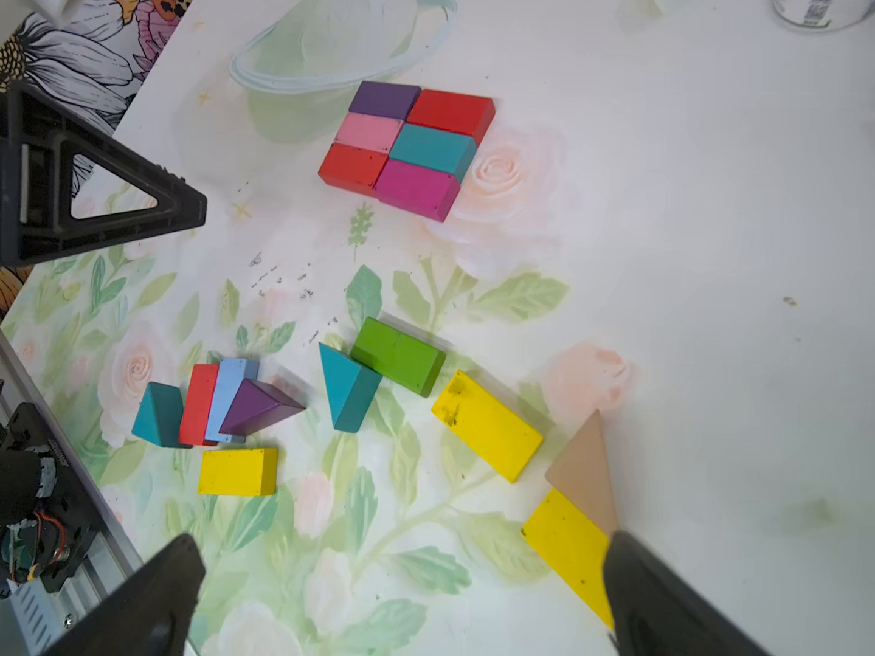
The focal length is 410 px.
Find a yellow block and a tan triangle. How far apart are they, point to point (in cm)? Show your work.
Yellow block: pixel (563, 545), depth ≈ 20.0 cm
Tan triangle: pixel (586, 479), depth ≈ 19.1 cm
Difference in the image plane ≈ 3.4 cm
Depth difference = 20.0 - 19.1 = 0.9 cm
Straight-line distance = √(difference in the image plane² + depth difference²) = √(3.4² + 0.9²) = 3.5 cm
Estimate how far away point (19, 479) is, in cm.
36.0
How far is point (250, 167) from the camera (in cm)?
40.5
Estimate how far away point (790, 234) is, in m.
0.21
